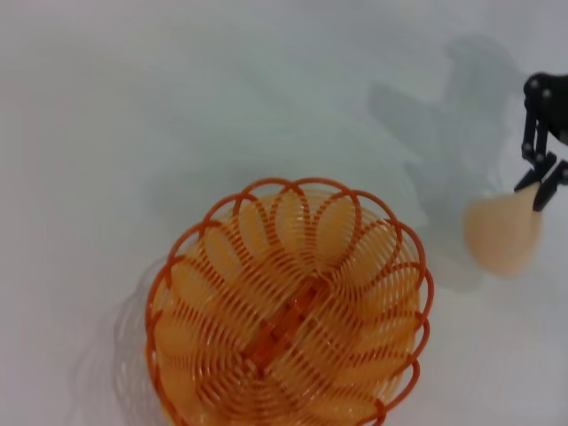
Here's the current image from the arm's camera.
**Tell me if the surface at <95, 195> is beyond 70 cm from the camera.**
No.

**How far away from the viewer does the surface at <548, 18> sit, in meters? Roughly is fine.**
Approx. 0.66 m.

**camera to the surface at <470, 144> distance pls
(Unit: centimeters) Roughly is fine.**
Approx. 47 cm.

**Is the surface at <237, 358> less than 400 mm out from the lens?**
Yes.

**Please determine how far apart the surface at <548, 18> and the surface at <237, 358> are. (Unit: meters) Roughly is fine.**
Approx. 0.61 m.

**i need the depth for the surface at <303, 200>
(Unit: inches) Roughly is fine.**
Approx. 13 in.

